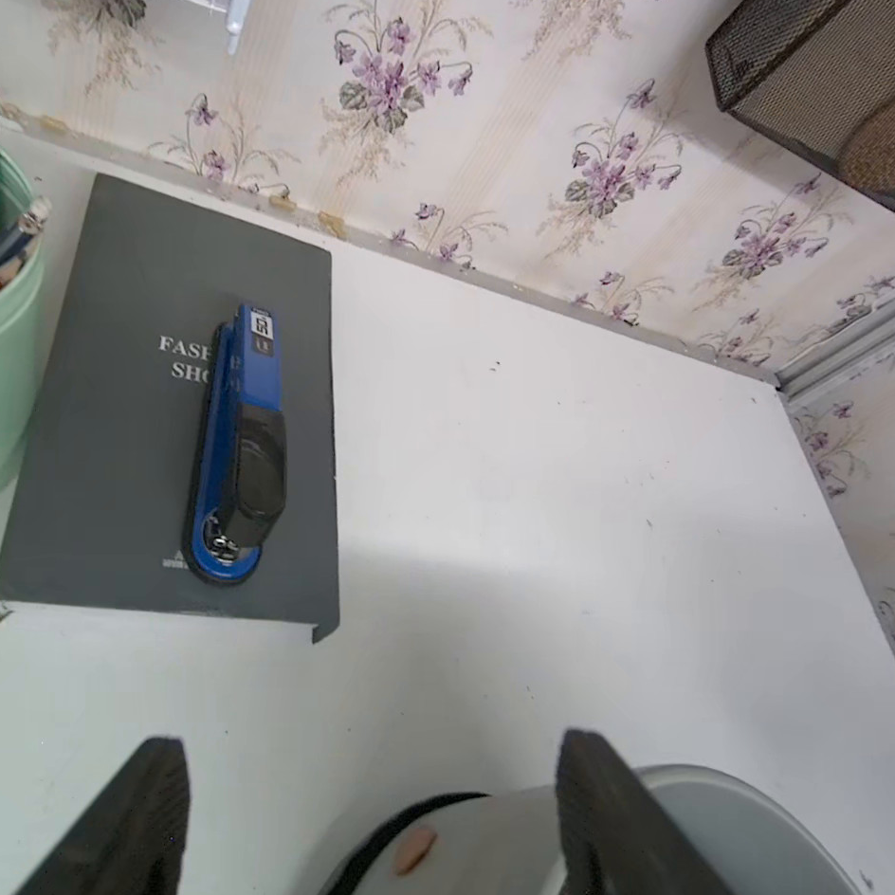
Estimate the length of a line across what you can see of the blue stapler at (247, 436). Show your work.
Actual span ~ 14.7 cm
Edge pixels: (224, 584), (267, 311)
Apparent span = sqrt((267 - 224)**2 + (584 - 311)**2) = 276 px
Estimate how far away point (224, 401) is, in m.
0.364
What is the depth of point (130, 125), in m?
0.516
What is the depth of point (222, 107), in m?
0.511
